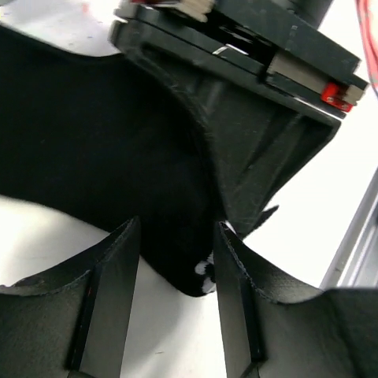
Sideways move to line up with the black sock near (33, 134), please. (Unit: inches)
left by 2.6
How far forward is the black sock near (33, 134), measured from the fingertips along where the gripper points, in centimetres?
2.9
